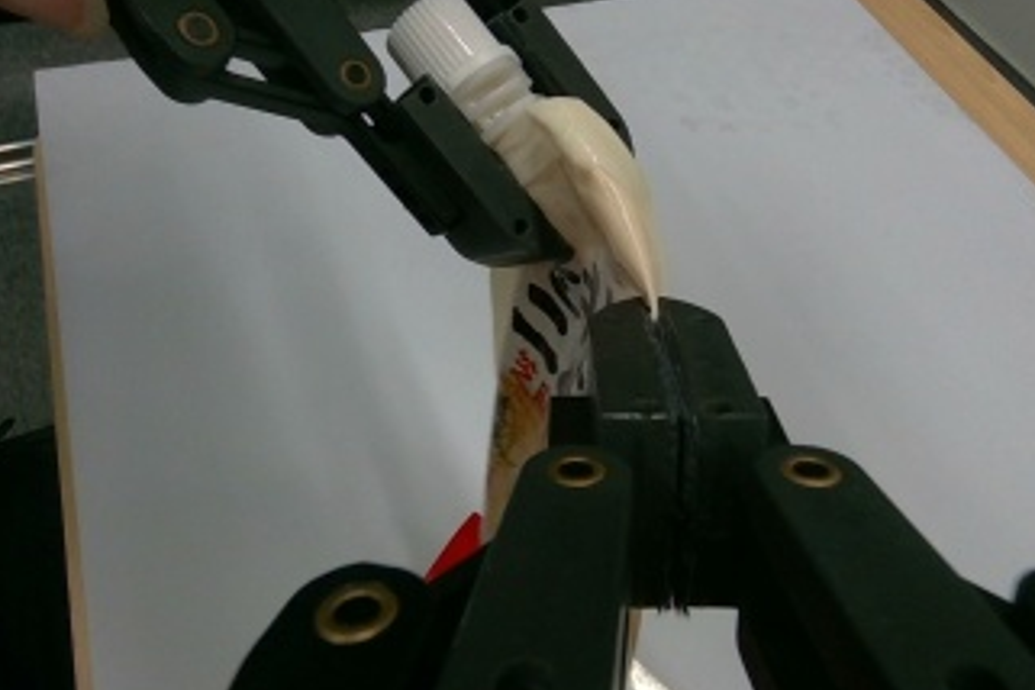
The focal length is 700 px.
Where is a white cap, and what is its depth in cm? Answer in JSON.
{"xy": [440, 43], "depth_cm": 12.1}
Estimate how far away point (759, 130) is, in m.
0.406
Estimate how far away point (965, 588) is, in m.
0.055
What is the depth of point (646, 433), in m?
0.079
